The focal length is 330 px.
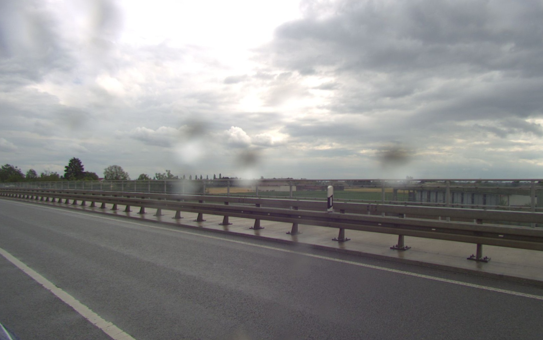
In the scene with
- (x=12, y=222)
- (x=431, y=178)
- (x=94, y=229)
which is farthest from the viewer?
(x=12, y=222)

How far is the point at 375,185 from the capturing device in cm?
1016

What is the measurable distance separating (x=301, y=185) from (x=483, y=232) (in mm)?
7201

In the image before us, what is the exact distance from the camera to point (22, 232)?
31.4ft

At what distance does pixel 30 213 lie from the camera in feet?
49.7

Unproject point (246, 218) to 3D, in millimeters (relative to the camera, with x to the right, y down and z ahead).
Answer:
(-680, 1272, 8999)

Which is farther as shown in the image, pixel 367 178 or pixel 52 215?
pixel 52 215

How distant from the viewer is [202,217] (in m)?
10.9

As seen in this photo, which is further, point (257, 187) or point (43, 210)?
point (43, 210)

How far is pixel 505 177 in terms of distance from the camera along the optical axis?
311 inches

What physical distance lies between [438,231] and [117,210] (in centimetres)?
1358

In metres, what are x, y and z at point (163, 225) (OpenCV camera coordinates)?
(-3.43, 1.71, 10.60)

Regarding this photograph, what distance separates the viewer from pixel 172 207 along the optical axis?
1160 cm

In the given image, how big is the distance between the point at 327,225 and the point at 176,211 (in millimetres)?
6313

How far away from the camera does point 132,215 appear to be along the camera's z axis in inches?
509

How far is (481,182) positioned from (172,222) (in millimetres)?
8944

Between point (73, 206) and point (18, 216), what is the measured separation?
3.82 meters

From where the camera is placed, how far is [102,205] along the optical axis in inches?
640

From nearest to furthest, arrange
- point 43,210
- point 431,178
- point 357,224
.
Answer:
point 357,224, point 431,178, point 43,210

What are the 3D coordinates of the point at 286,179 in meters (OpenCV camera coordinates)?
(0.56, 0.37, 12.55)

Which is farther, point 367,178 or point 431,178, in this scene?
point 367,178

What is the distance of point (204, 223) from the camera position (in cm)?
1032

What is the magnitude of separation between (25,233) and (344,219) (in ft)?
29.2
